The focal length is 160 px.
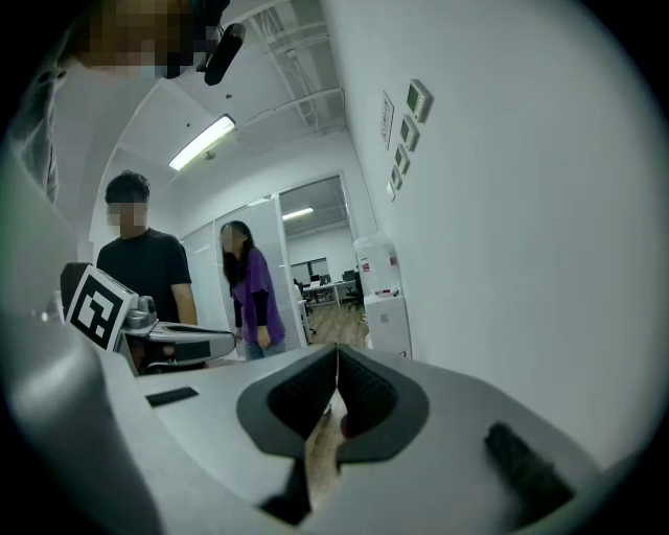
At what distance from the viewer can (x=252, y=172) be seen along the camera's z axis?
2.071 m

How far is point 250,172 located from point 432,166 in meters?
2.726

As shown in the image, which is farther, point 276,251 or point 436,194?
point 276,251

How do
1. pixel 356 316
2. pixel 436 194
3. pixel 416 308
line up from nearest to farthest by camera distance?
pixel 436 194 → pixel 416 308 → pixel 356 316

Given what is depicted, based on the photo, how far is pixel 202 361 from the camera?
0.422 feet

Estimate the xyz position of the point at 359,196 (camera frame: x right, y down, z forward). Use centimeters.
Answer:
(25.5, -90.1, 178.1)

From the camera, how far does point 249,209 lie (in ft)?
6.887

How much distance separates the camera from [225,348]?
154 mm

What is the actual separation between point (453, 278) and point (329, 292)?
15.609 ft

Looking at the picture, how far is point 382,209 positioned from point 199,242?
3109 millimetres

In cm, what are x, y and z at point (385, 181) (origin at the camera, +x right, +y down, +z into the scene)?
(28.1, -53.9, 84.1)

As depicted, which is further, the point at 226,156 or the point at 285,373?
the point at 226,156

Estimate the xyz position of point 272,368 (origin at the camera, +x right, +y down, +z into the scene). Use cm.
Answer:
(-3.4, 5.0, 7.1)

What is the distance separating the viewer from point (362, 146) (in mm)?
1200

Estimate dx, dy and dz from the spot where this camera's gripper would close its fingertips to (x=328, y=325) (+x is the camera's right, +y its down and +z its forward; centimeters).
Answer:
(-19.7, 114.6, 328.0)

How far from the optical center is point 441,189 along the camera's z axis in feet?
1.081

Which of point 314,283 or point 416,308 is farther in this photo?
point 314,283

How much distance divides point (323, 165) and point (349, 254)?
123.04 inches

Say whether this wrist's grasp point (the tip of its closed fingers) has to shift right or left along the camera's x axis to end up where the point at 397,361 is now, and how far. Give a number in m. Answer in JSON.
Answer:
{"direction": "right", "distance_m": 0.041}

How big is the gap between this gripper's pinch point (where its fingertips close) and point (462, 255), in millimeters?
378

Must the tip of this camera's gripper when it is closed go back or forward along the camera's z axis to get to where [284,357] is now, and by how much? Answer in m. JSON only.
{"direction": "back", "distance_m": 0.023}

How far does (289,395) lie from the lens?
63 millimetres

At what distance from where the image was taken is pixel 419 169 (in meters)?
0.406

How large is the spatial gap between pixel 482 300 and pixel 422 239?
33.7cm

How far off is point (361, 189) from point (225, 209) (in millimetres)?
2171

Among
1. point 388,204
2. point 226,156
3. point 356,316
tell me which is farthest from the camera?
point 356,316

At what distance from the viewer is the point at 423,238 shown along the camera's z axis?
53.3 centimetres
